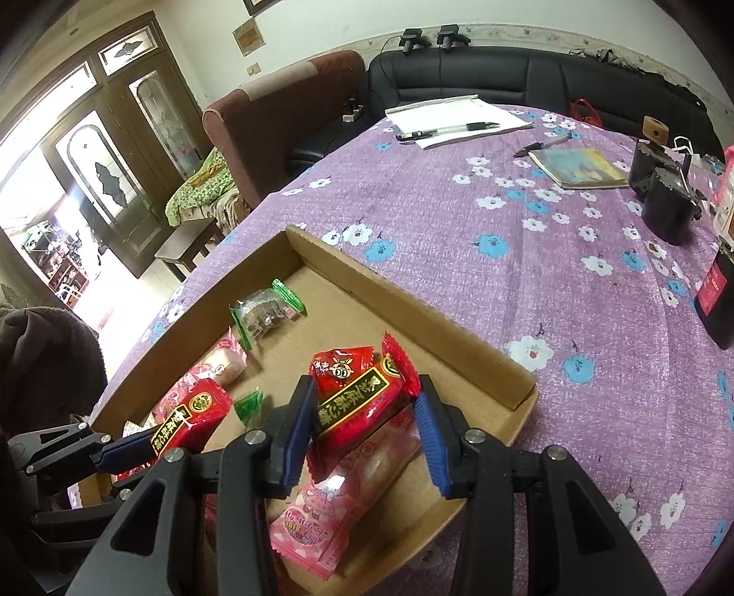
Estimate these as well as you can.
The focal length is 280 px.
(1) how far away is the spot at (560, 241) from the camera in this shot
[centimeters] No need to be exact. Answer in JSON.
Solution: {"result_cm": 18}
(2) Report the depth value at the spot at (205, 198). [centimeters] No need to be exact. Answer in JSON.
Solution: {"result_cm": 145}
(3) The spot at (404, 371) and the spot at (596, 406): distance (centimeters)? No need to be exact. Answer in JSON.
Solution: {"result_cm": 11}
